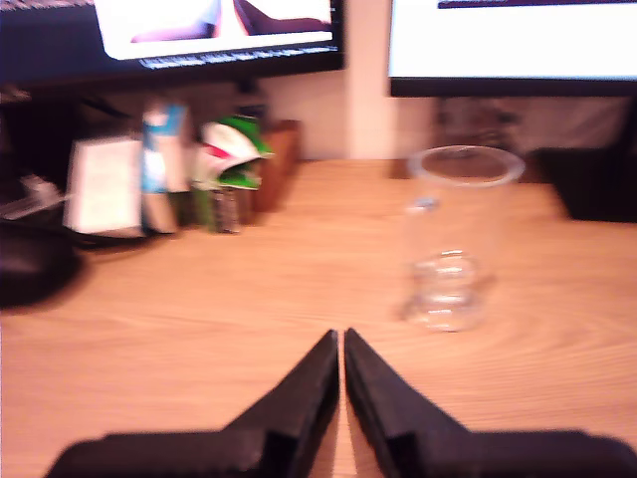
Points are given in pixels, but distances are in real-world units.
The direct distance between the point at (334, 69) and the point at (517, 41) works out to 19 cm.
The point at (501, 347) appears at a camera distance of 30 cm.
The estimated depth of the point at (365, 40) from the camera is 53 cm.
